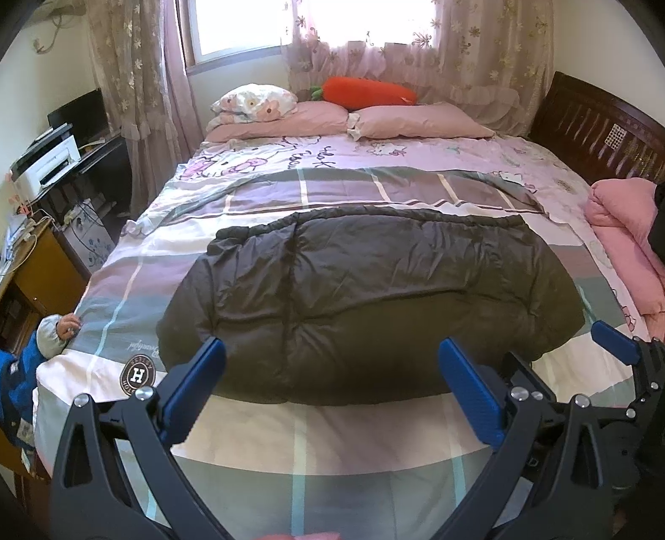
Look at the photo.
The surface at x=232, y=476 has a depth from the camera of 0.23 metres.
The surface at x=339, y=62 has a depth from the camera of 1.00 metres.
The surface at x=186, y=133 has a depth from the camera of 1.19 metres.
The surface at x=278, y=82 has a depth from the camera of 1.09 metres.
The surface at x=400, y=70 has a depth from the camera of 1.01 metres.
